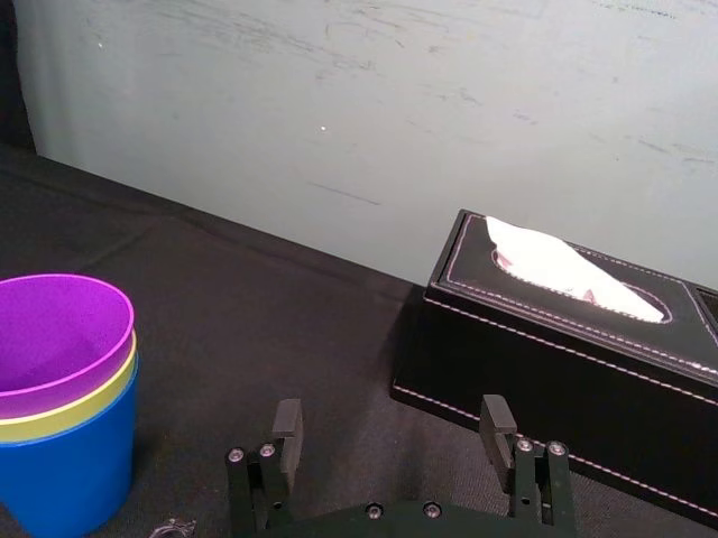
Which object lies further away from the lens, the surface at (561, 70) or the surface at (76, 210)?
surface at (561, 70)
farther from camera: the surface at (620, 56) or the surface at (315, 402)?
surface at (620, 56)
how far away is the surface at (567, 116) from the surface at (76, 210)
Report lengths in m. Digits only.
0.547
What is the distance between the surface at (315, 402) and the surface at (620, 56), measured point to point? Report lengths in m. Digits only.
0.499
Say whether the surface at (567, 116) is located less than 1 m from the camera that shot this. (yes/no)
Yes
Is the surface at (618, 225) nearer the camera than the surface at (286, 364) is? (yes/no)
No
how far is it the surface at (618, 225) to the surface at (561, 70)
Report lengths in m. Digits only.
0.211
